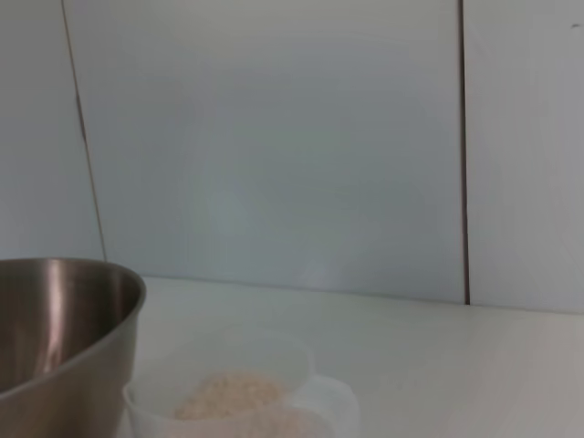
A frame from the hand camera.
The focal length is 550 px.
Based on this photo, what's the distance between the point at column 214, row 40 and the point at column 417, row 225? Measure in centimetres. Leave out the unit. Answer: 24.5
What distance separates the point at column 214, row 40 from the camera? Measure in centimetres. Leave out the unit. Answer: 50.2
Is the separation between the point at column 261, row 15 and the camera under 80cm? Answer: yes
